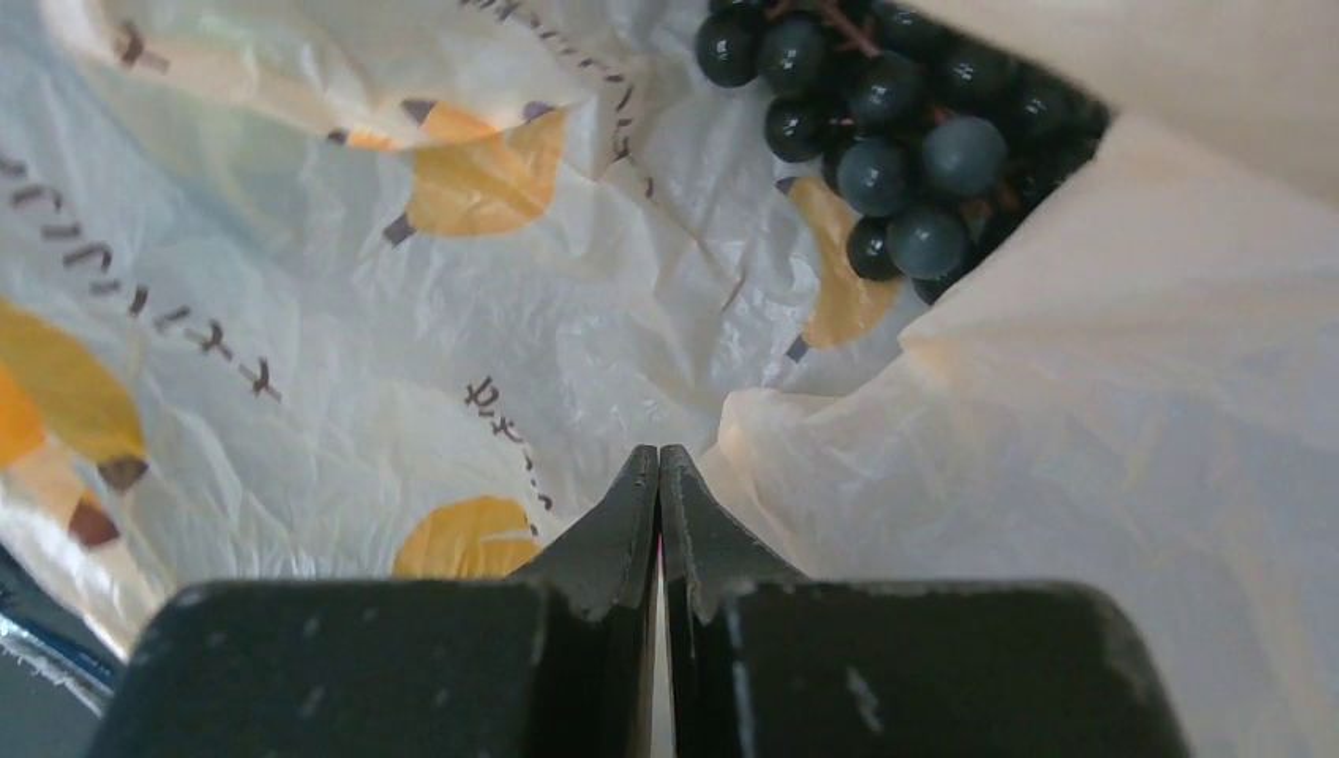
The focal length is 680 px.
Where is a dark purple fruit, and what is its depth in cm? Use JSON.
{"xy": [727, 40], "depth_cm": 18.2}
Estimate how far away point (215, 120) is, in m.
0.200
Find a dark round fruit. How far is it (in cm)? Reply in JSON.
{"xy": [877, 166], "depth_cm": 17.3}
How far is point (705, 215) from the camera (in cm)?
19.8
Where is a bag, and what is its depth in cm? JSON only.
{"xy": [416, 261], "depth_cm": 20.2}
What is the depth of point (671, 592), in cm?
7.6
